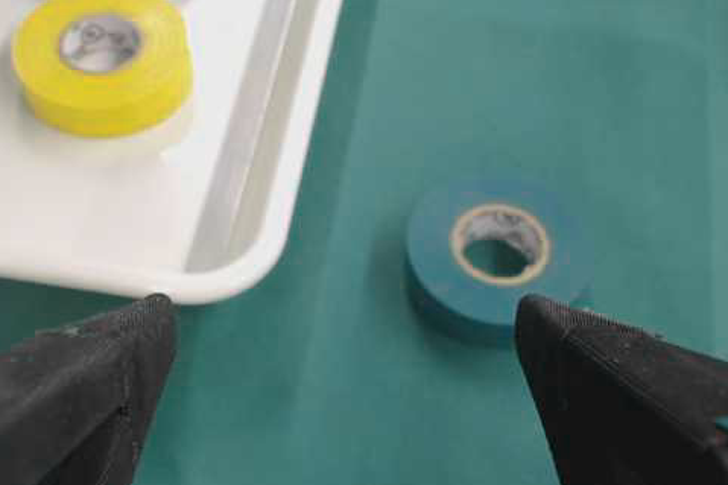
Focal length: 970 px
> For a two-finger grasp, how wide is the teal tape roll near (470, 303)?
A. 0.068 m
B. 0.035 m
A. 0.068 m
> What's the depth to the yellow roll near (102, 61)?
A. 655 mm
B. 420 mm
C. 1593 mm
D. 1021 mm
B. 420 mm
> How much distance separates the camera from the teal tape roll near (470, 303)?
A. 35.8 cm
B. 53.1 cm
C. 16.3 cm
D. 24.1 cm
A. 35.8 cm
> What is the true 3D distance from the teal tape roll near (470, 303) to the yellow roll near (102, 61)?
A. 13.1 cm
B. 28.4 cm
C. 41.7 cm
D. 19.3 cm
D. 19.3 cm
